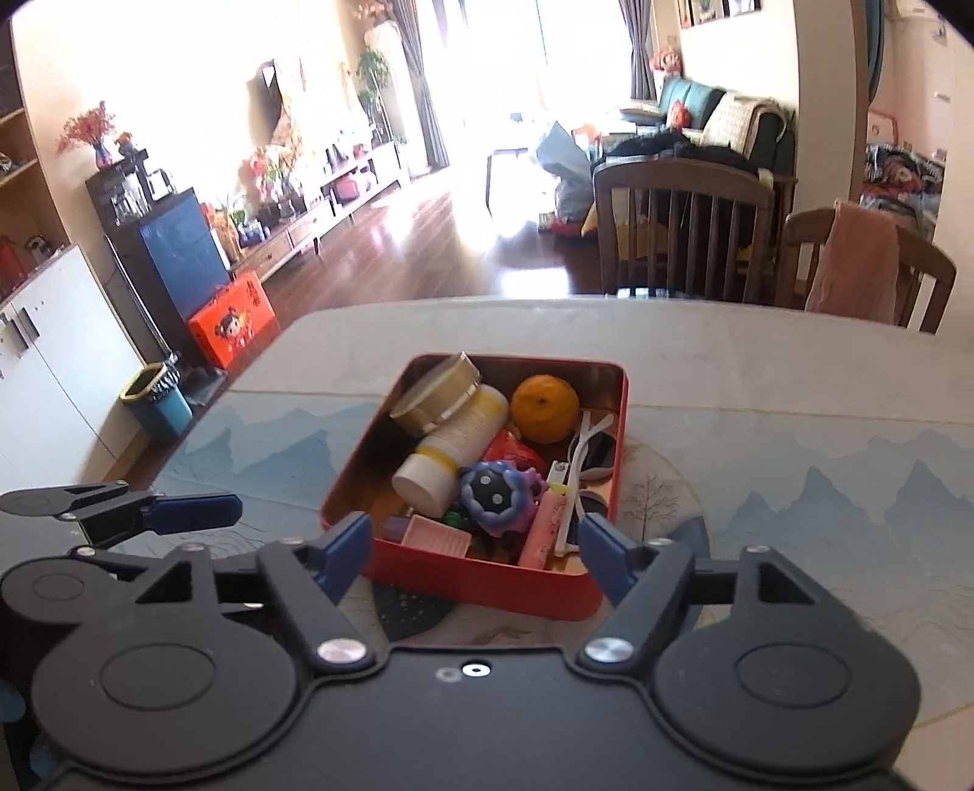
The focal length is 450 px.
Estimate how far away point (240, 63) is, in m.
2.111
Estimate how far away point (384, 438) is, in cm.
34.7
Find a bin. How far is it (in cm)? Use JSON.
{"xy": [156, 399], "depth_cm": 153.8}
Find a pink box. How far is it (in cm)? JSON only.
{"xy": [436, 536], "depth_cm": 29.0}
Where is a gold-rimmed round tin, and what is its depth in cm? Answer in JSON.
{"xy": [436, 396], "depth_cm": 31.6}
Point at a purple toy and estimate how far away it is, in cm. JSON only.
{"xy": [500, 496], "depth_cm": 27.4}
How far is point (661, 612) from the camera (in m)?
0.064
